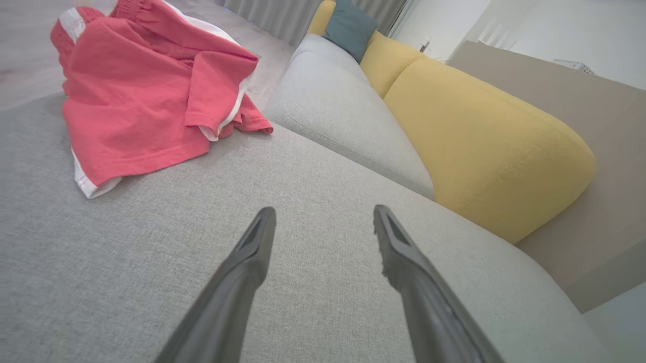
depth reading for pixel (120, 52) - 9.3 inches.
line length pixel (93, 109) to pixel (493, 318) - 20.4 inches.
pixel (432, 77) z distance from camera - 46.5 inches.
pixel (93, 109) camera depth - 8.5 inches.
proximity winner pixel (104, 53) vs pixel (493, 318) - Pixel (104, 53).
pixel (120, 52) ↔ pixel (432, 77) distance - 49.8 inches.
